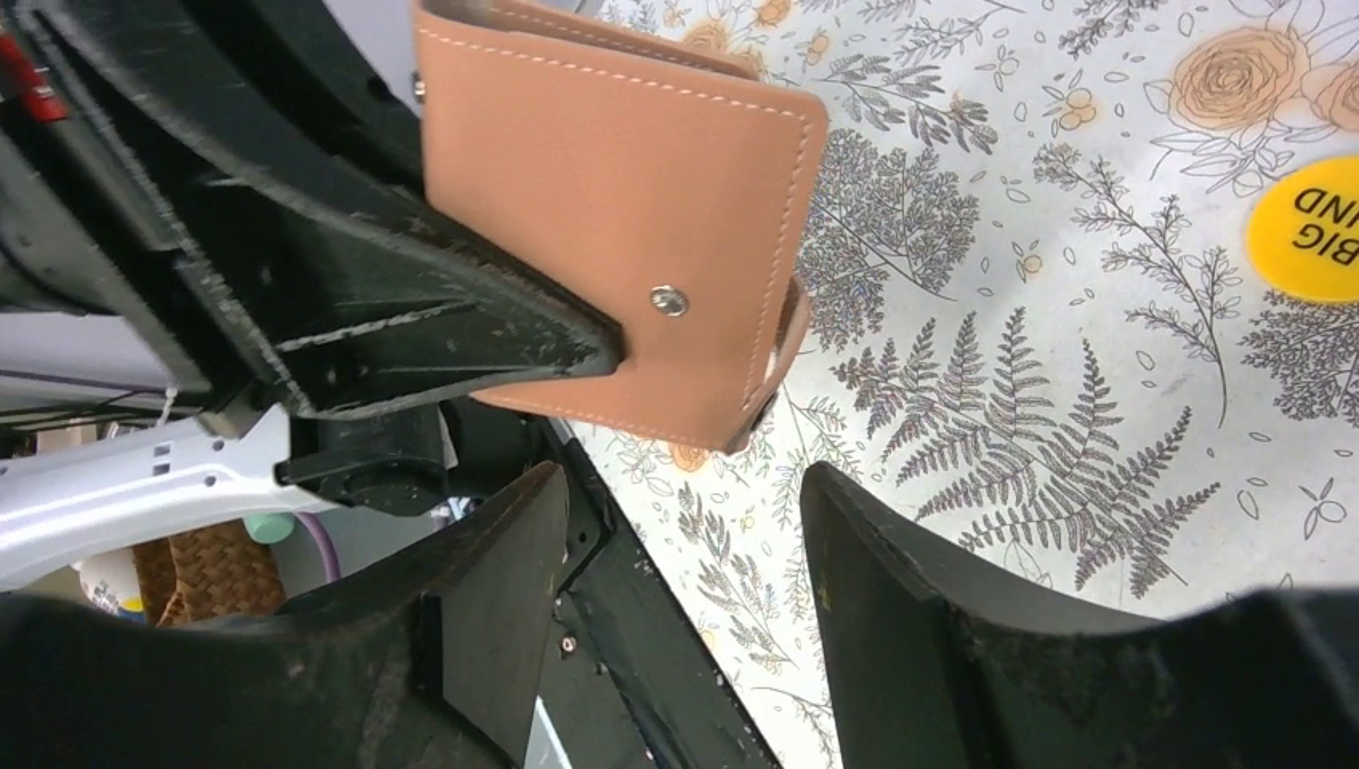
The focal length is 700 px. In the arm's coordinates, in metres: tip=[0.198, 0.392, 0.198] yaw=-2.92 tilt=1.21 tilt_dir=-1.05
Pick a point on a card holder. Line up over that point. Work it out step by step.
Card holder: pixel (621, 156)
Where the gripper would land: (963, 513)
Gap right in the picture ≈ 0.011 m, after correcting for the viewing angle (in raw pixels, the point is left of the landing spot)
Gap up in the picture ≈ 0.058 m
Picture right, in the arm's axes = (cos(yaw), sin(yaw)) = (cos(-2.92), sin(-2.92)) = (-0.976, -0.220)
Picture up, in the arm's axes = (-sin(yaw), cos(yaw)) = (0.220, -0.976)
Move = gap right × picture right + gap up × picture up = 0.011 × (-0.976, -0.220) + 0.058 × (0.220, -0.976) = (0.002, -0.059) m
New position = tip + move = (0.198, 0.392) + (0.002, -0.059) = (0.200, 0.333) m
Length of the move = √(0.002² + (-0.059)²) = 0.059 m
Lined up to begin with (within 0.02 m)? 0.059 ≥ 0.02, so no
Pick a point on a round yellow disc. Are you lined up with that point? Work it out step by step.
Round yellow disc: pixel (1305, 217)
Where the gripper would land: (963, 513)
Gap right in the picture ≈ 0.126 m
Gap up in the picture ≈ 0.094 m
Picture right, in the arm's axes = (cos(yaw), sin(yaw)) = (cos(-2.92), sin(-2.92)) = (-0.976, -0.220)
Picture up, in the arm's axes = (-sin(yaw), cos(yaw)) = (0.220, -0.976)
Move = gap right × picture right + gap up × picture up = 0.126 × (-0.976, -0.220) + 0.094 × (0.220, -0.976) = (-0.102, -0.119) m
New position = tip + move = (0.198, 0.392) + (-0.102, -0.119) = (0.096, 0.273) m
Length of the move = √((-0.102)² + (-0.119)²) = 0.157 m
Lined up (within 0.02 m)? 0.157 ≥ 0.02, so no
